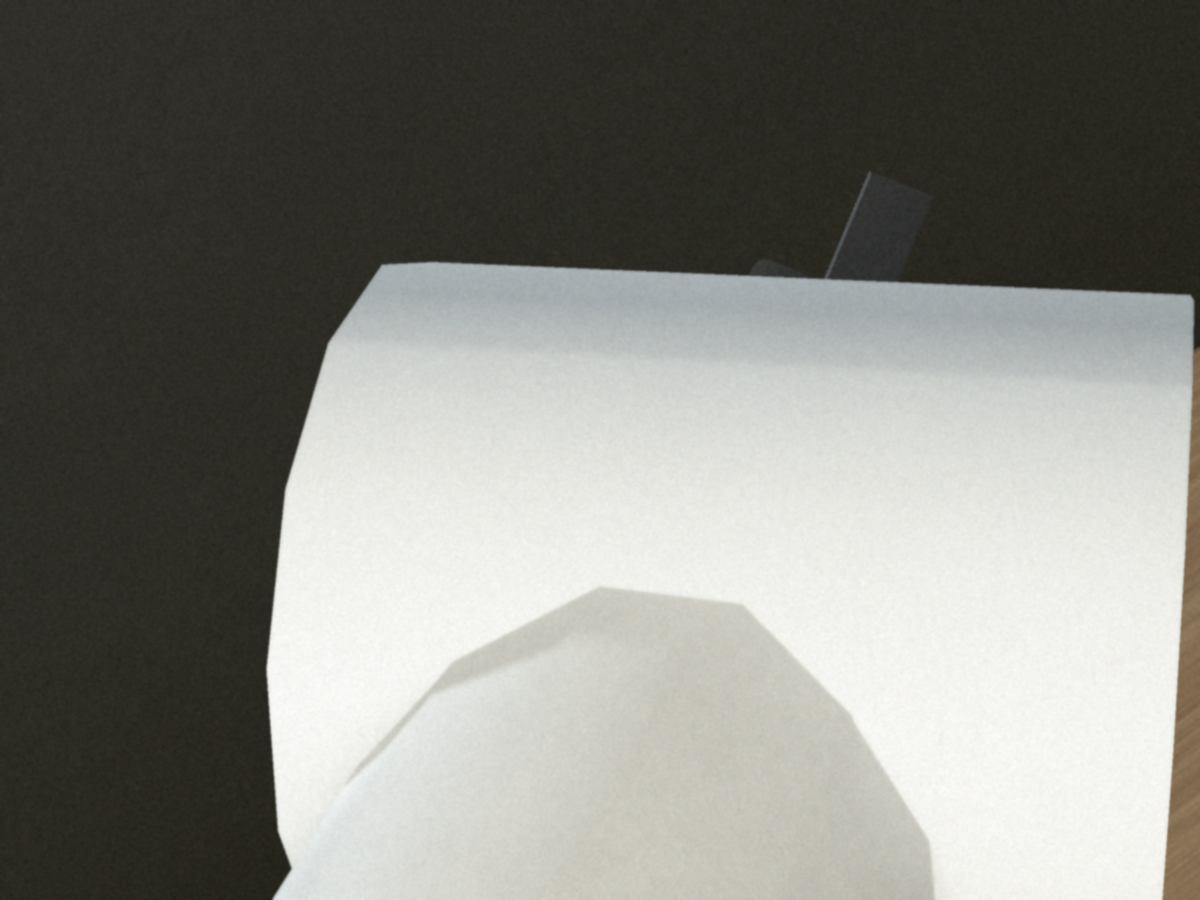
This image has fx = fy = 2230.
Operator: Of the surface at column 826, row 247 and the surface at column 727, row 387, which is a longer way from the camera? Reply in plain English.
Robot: Between the surface at column 826, row 247 and the surface at column 727, row 387, the greater distance from the camera belongs to the surface at column 826, row 247.
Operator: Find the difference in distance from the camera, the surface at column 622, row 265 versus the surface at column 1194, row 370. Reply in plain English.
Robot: From the viewpoint, the surface at column 622, row 265 is farther than the surface at column 1194, row 370 by approximately 185 millimeters.
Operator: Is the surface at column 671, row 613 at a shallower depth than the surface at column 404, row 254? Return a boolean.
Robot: true
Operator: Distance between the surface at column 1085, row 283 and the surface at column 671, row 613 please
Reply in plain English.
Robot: The actual distance between the surface at column 1085, row 283 and the surface at column 671, row 613 is close to 1119 millimeters.
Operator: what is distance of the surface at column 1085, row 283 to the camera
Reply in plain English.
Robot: Along the camera's viewing axis, the surface at column 1085, row 283 is 1272 millimeters out.
